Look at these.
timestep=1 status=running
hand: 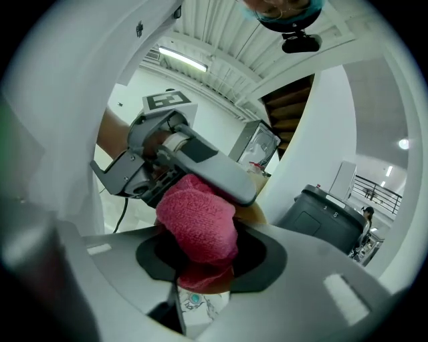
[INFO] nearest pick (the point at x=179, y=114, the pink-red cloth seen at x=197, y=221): The pink-red cloth seen at x=197, y=221
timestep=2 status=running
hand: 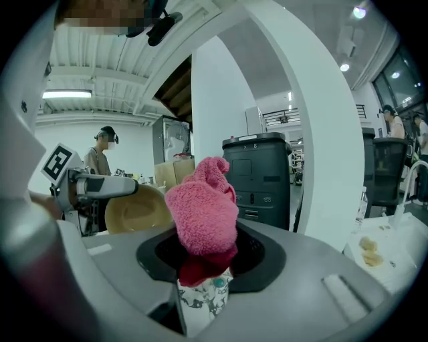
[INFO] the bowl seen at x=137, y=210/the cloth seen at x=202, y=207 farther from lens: The bowl
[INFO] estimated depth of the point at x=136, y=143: 268.3 cm
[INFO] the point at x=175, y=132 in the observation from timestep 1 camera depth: 11.0 cm
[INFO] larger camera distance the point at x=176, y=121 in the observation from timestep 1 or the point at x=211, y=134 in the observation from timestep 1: The point at x=211, y=134 in the observation from timestep 1
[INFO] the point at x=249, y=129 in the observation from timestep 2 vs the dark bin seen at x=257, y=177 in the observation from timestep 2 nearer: The dark bin seen at x=257, y=177 in the observation from timestep 2
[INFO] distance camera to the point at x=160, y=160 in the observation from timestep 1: 11.3 cm
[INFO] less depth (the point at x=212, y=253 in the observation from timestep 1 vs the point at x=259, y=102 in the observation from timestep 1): The point at x=212, y=253 in the observation from timestep 1
